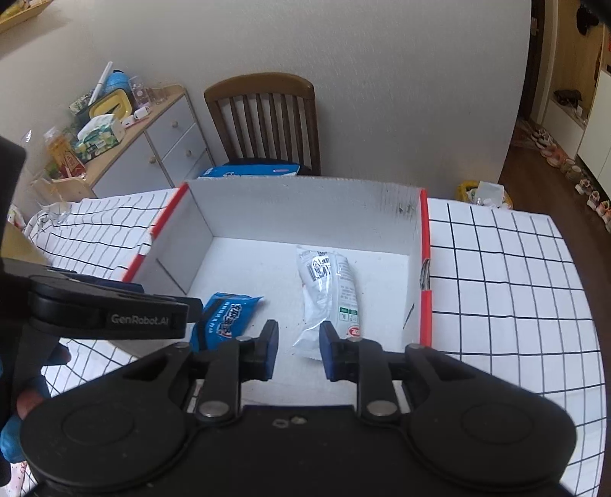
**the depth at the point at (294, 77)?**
76.2 cm

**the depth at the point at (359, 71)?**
79.0 cm

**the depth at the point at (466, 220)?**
35.4 cm

